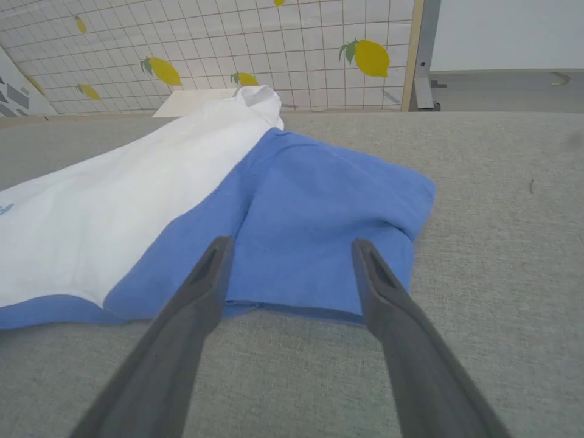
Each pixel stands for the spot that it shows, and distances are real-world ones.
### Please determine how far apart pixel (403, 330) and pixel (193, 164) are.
Estimated: 179 millimeters.

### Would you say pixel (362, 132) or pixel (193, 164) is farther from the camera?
That would be pixel (362, 132).

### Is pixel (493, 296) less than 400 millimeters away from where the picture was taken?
Yes

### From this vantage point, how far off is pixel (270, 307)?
It's roughly 187 millimeters from the lens.

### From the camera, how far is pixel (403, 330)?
The depth is 73 millimeters.

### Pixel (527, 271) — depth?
Looks like 182 millimeters.

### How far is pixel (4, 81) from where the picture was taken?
It's roughly 1034 millimeters from the lens.

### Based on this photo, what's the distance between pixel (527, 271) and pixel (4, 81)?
That's roughly 1580 millimeters.

